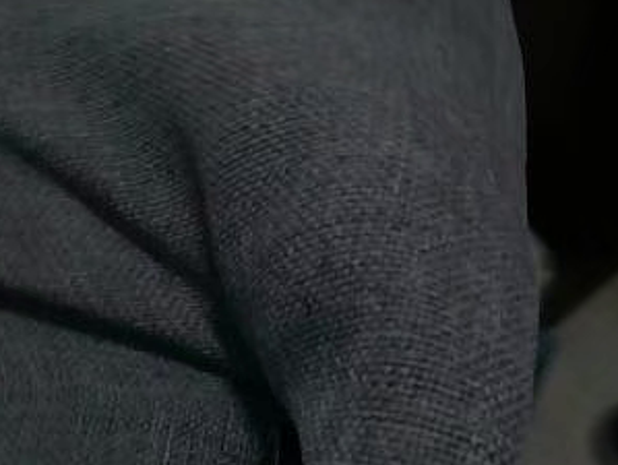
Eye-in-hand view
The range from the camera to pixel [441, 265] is 84mm.
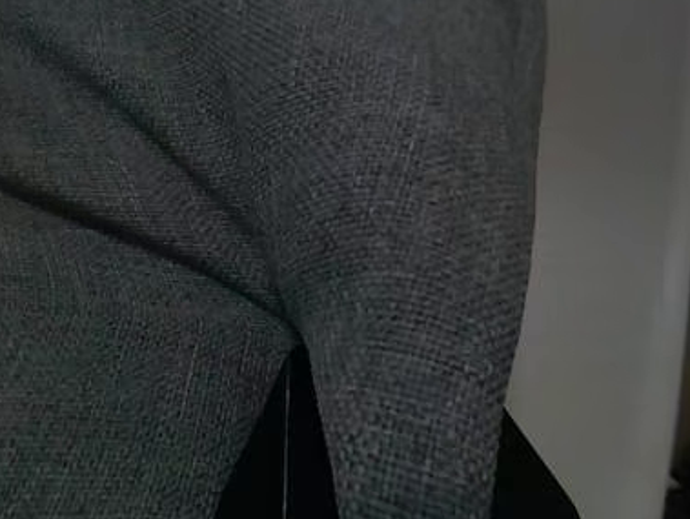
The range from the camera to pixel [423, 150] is 85mm.
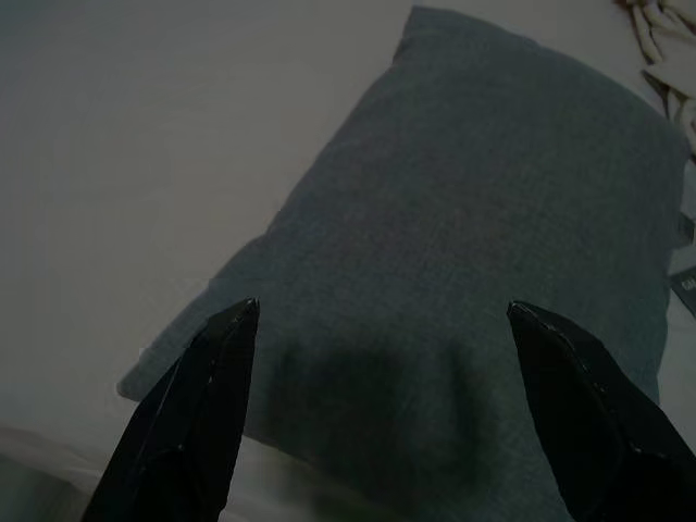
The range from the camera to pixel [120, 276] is 317mm.
